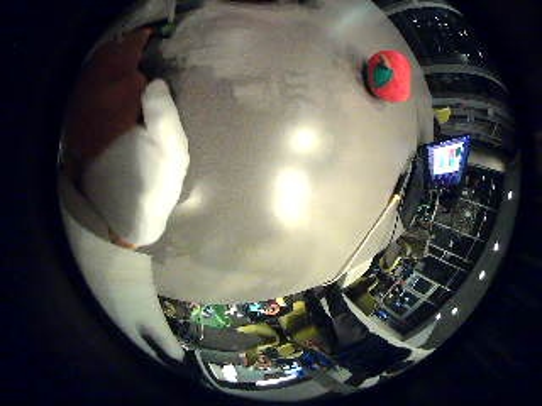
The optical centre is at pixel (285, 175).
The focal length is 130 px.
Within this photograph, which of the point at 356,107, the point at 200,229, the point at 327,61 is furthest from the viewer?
the point at 356,107

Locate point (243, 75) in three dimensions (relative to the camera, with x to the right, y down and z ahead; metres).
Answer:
(-0.039, -0.084, 0.092)

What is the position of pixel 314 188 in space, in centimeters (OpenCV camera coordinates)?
(3.1, 2.2, 14.4)

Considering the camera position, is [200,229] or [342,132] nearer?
[200,229]

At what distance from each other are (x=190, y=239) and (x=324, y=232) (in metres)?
0.167

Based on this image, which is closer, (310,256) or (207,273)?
(207,273)

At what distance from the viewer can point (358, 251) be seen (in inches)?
8.83

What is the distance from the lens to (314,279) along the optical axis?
187 mm

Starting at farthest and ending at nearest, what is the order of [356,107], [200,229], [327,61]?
[356,107] > [327,61] > [200,229]

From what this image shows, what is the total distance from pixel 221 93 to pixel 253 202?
102 millimetres

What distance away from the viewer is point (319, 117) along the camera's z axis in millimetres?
131

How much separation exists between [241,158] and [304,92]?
0.092 meters

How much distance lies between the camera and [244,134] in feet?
0.341

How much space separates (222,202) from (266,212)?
0.045 m

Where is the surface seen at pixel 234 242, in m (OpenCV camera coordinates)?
(-0.056, 0.077, 0.116)

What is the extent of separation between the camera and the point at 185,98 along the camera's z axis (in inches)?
3.05

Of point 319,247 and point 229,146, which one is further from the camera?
point 319,247

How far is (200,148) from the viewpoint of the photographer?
0.091 meters

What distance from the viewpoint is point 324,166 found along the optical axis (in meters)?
0.145

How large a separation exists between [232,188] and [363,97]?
0.212m

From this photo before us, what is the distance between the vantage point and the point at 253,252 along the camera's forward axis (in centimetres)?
12.7

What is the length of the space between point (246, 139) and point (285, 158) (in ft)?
0.134

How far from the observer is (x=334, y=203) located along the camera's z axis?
16.4cm
